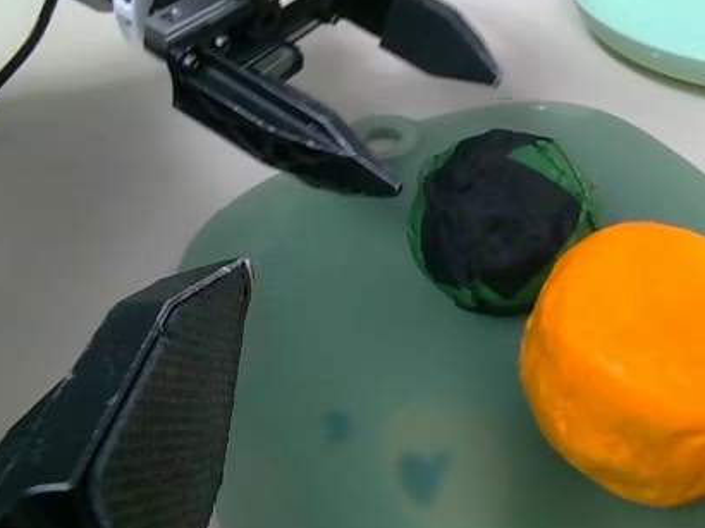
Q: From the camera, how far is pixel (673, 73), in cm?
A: 30.5 cm.
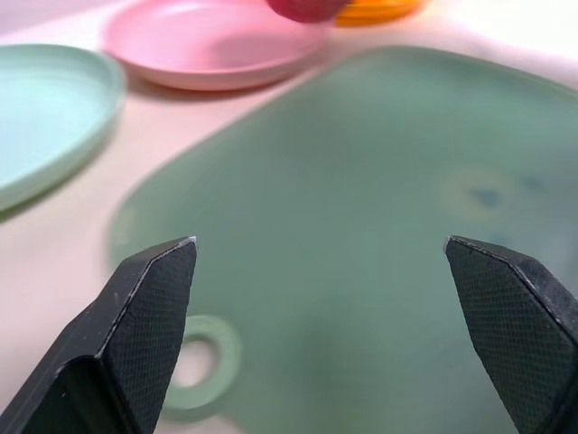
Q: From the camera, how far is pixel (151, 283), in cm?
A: 7.3 cm.
